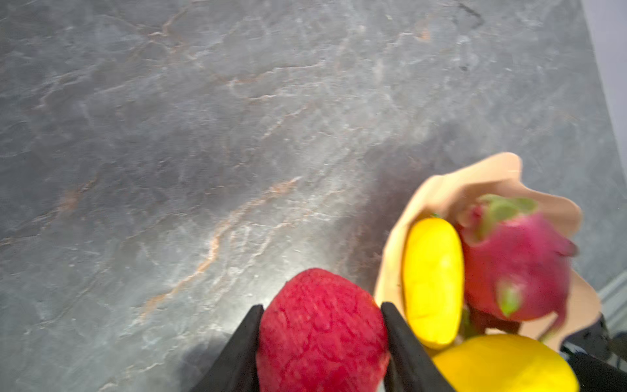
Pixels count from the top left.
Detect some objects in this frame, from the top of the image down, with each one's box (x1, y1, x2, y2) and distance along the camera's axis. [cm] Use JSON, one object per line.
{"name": "beige fruit bowl", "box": [374, 153, 601, 351], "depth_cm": 21.9}
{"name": "pink dragon fruit", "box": [458, 194, 577, 340], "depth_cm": 17.3}
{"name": "yellow fruit", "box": [402, 218, 464, 349], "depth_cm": 18.8}

